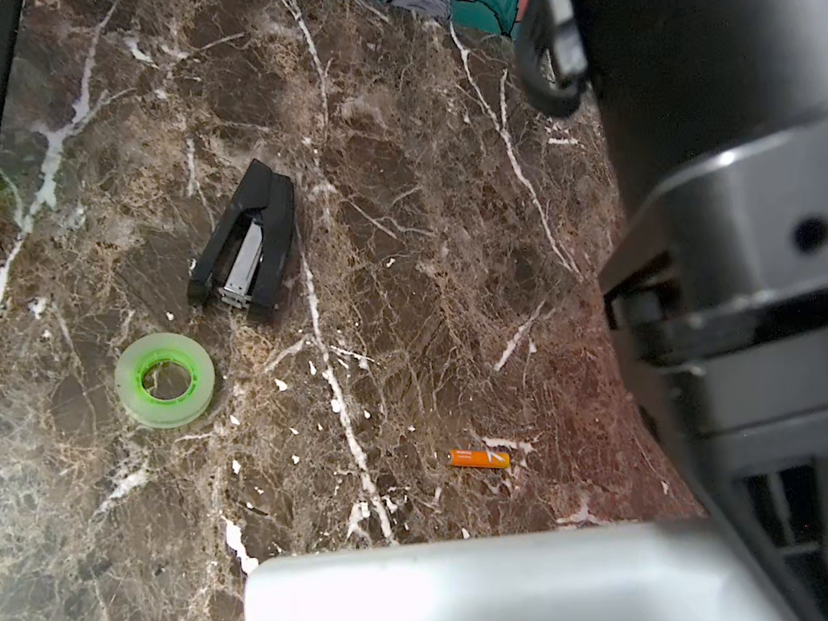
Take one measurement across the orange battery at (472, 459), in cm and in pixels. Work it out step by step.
Real size ≈ 4.1 cm
Edges: (450, 458), (509, 461)
Apparent size = sqrt((509 - 450)^2 + (461 - 458)^2) = 59 px
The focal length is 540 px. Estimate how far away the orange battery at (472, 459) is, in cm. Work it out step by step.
Distance = focal length * real size / apparent size = 540 * 4.1 / 59 = 37.5 cm
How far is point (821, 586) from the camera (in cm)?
7.5
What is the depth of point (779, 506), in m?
0.07
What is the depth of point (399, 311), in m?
0.39
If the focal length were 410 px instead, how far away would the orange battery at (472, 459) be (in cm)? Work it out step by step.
Distance = focal length * real size / apparent size = 410 * 4.1 / 59 = 28.5 cm
